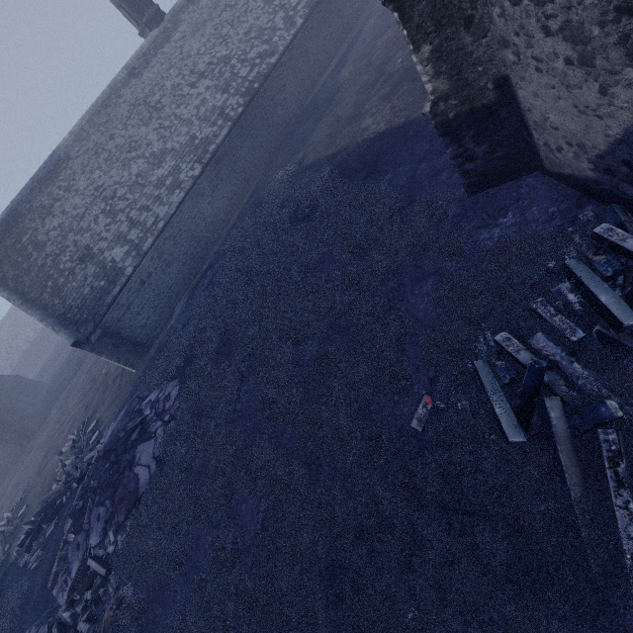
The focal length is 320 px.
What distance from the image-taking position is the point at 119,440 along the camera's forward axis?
490 inches

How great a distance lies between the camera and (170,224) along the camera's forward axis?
17656mm

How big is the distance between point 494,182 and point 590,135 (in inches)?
95.2

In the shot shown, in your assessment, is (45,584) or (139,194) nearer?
(45,584)

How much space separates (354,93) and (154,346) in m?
16.7

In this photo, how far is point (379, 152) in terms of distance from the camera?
11.0 meters

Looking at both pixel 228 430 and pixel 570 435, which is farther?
pixel 228 430

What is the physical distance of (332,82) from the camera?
63.9ft

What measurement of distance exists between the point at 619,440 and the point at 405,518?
275 centimetres

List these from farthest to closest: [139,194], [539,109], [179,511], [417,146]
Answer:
[139,194] > [417,146] > [179,511] > [539,109]

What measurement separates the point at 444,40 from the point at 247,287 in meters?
9.21

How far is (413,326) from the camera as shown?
638 cm

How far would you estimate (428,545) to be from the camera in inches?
163

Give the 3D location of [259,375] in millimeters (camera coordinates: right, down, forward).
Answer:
(-1530, 1583, 8516)

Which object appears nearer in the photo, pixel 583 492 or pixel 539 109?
pixel 583 492

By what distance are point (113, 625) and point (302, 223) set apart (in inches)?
499

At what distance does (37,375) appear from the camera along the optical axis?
53281 millimetres

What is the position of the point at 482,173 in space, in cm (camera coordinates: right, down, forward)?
(344, -296, 656)

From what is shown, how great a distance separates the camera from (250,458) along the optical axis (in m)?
7.26

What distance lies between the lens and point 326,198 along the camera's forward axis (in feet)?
37.4

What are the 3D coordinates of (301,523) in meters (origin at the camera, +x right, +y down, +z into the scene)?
(-0.27, 3.66, 5.59)

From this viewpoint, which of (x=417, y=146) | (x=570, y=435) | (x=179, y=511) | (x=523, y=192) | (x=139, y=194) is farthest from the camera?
(x=139, y=194)

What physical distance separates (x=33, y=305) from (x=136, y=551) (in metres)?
14.4
